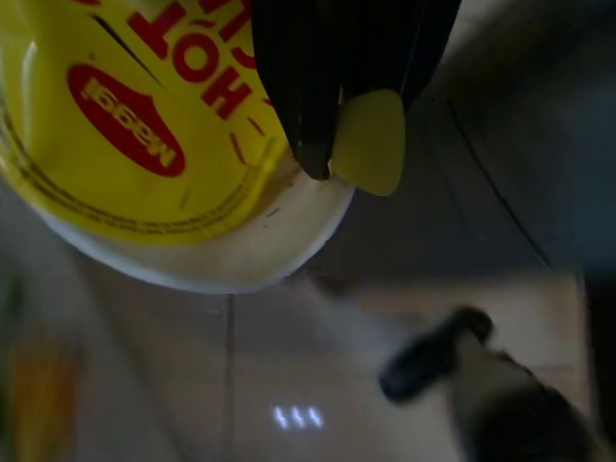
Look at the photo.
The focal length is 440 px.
How far away from the viewer does pixel (369, 114) sit, in metres? Answer: Roughly 0.075 m.
Please report the distance between the lens and pixel (83, 198). (in metres) Answer: Roughly 0.092 m.
What's the depth of pixel (301, 88) in this frame, in metres? Answer: Roughly 0.070 m.
Is pixel (330, 143) more than 0.04 m from where the picture was taken? Answer: Yes.
From this vantage point, how far off is pixel (147, 144), in metres? Answer: Roughly 0.101 m.
For this image, determine the depth of pixel (151, 158). (in metres) Answer: Roughly 0.102 m.
Please report the distance between the lens and pixel (258, 162). (in metres) Answer: Roughly 0.115 m.
Kindly provide the distance between pixel (83, 198) and pixel (258, 162). (in metres) Answer: Roughly 0.044 m.
